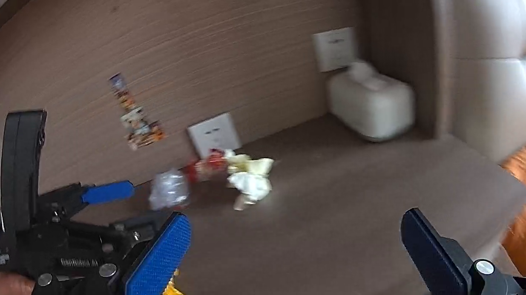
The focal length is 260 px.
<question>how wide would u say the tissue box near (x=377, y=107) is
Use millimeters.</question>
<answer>~109 millimeters</answer>
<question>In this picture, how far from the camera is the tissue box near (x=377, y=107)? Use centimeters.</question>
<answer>~42 centimeters</answer>
